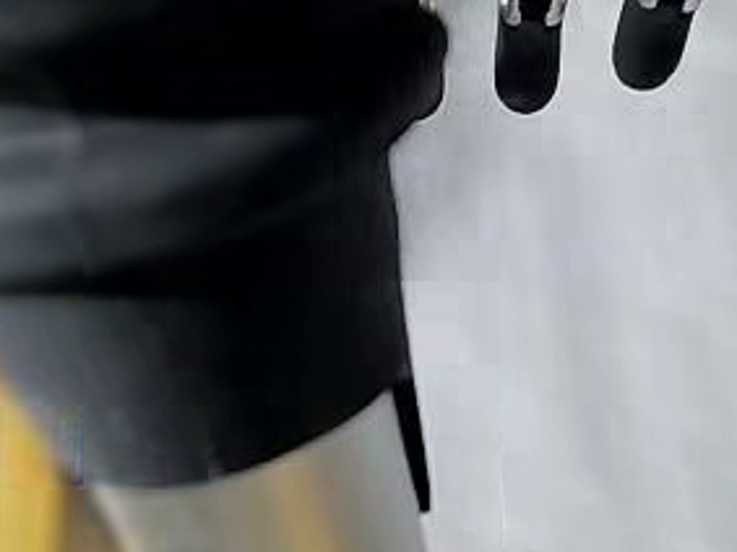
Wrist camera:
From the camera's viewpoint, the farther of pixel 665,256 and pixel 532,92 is pixel 665,256.
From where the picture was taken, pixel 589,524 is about 863 mm away.
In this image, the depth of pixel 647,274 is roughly 810 mm.
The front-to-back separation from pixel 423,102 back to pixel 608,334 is 790 mm.
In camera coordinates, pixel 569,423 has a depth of 918 mm.
